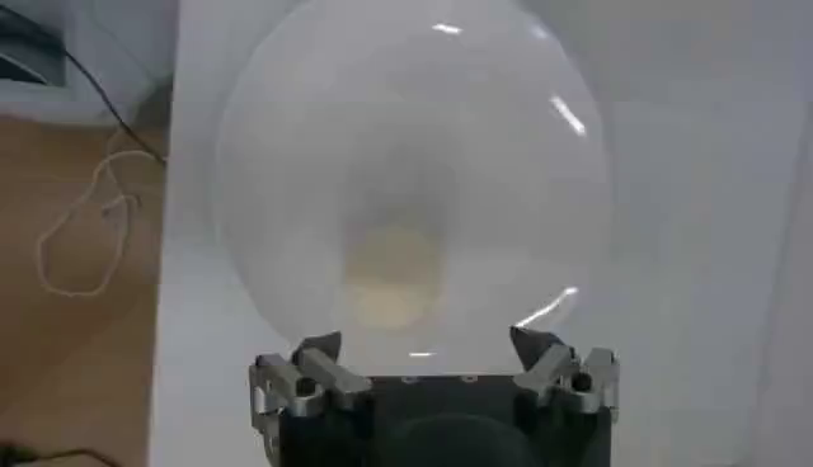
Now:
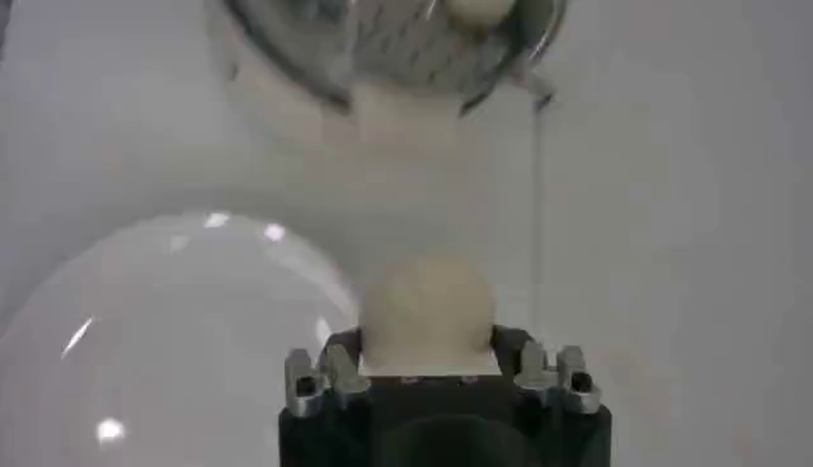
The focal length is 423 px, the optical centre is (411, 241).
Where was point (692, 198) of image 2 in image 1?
out of view
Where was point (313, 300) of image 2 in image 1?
[570, 86]
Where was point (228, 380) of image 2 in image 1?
[468, 175]
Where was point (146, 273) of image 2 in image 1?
[385, 30]
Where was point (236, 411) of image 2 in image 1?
[476, 214]
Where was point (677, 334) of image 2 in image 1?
out of view
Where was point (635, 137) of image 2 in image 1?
out of view
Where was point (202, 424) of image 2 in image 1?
[440, 222]
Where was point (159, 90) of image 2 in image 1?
out of view
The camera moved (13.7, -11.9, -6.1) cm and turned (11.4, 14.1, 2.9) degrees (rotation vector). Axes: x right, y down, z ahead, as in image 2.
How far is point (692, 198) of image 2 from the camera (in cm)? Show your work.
Same point in image 1: out of view, so can't triangulate
Depth ≈ 60.8 cm
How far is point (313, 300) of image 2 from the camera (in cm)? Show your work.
Same point in image 1: (570, 86)
Lens distortion: small
With the camera's turn undone = (570, 86) rotated by (-11.4, -14.1, -2.9) degrees = (449, 178)
Shift in x = 449 - 313 = 136 px
Pixels from centre = 449 - 411 = 38 px
Depth = (focal length · move right - pixels from centre · move ahead) / shift = (423 · 13.7 - 38 · (-6.1)) / 136 = (5795.1 - (-231.8)) / 136 = 6026.9 / 136 = 44.3 cm
